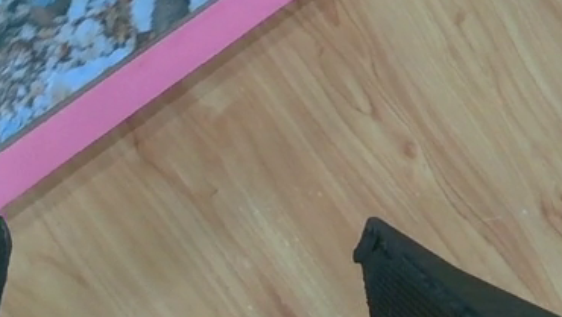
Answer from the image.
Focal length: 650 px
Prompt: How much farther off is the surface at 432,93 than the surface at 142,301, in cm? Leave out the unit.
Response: 6.1

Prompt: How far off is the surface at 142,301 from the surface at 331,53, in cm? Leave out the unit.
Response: 16.4

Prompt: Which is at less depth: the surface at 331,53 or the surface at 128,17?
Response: surface at 128,17

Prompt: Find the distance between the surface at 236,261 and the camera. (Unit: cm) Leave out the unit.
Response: 33.5

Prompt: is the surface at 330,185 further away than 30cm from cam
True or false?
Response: True

